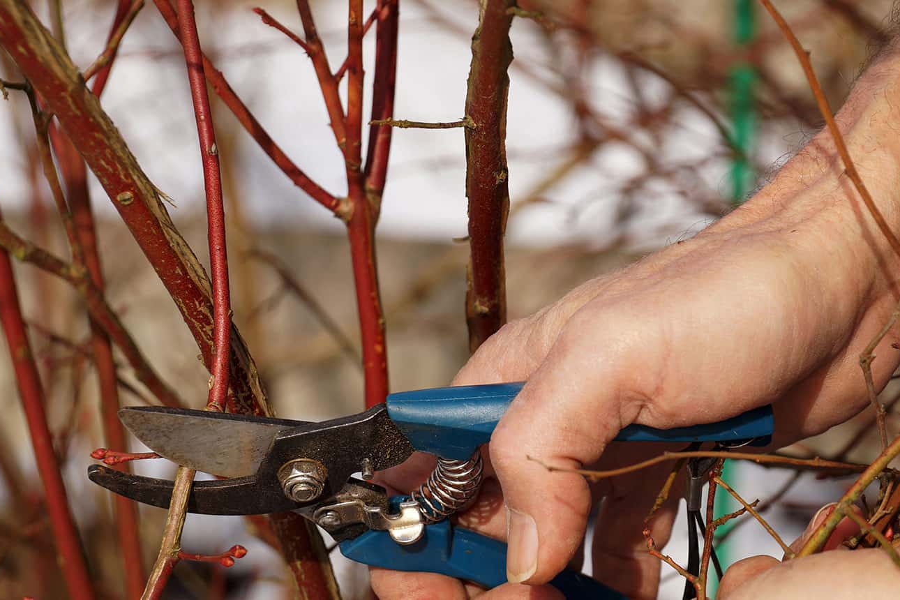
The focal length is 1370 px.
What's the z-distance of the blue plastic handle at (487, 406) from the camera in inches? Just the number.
15.8
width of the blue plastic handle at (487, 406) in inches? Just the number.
0.8
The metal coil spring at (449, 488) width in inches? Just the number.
0.6
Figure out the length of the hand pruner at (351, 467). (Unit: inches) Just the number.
7.9
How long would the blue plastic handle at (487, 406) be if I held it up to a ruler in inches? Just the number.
4.5
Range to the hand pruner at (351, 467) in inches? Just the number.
16.5
